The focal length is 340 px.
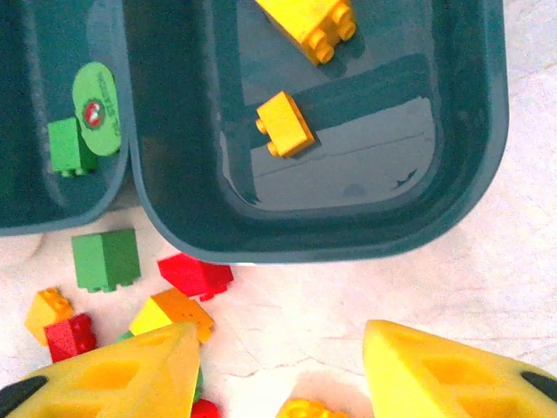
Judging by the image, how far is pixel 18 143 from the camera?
27.3cm

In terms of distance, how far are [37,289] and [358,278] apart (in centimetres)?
29.8

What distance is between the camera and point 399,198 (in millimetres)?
185

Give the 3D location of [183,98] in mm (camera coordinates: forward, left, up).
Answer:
(207, 55, 67)

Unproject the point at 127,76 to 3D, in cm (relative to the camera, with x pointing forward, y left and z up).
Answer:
(17.4, 7.5, 6.9)

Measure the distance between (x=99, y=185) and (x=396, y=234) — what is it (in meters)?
0.233

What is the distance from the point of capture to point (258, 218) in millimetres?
215

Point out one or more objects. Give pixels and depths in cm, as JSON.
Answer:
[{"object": "green brick", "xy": [106, 259], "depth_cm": 24.0}]

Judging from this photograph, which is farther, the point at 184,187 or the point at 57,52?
the point at 57,52

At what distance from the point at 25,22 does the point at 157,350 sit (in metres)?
0.338

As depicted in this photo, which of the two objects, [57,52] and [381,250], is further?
[57,52]

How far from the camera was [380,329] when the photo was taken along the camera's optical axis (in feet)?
0.268

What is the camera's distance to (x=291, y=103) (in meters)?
0.196

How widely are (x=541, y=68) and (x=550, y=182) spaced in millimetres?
54

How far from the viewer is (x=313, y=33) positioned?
17.1cm

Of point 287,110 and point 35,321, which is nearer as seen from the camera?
point 287,110

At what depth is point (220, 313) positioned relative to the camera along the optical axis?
23.9cm

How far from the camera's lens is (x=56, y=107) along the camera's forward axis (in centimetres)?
28.5
